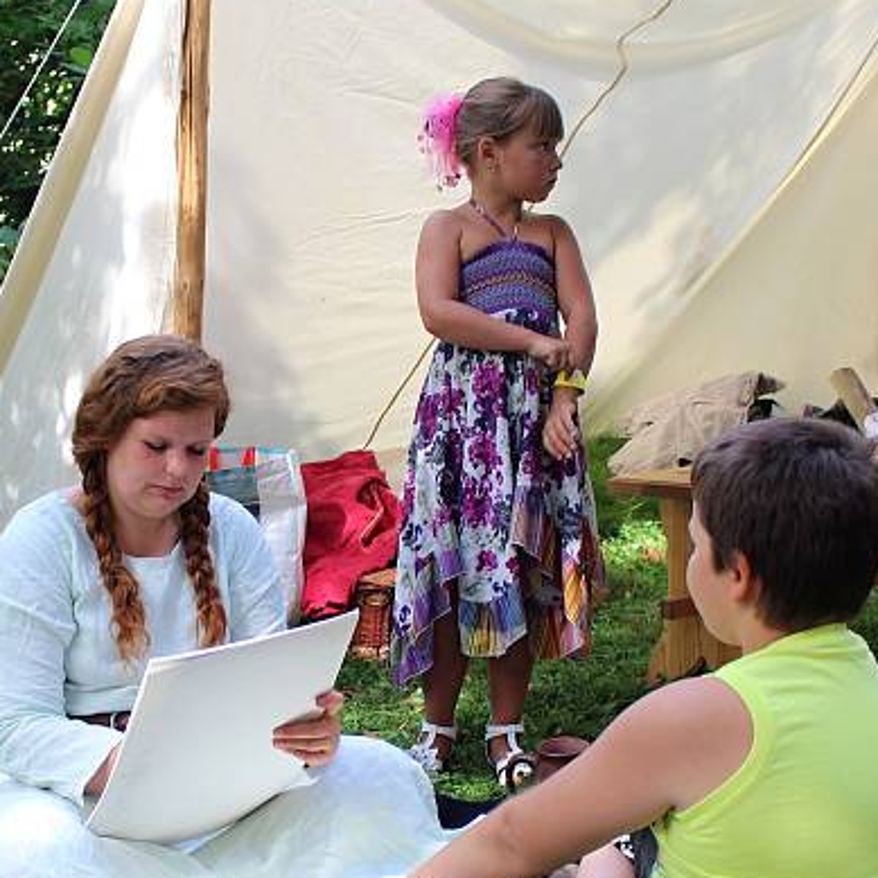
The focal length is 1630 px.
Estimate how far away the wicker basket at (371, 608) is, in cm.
465.6
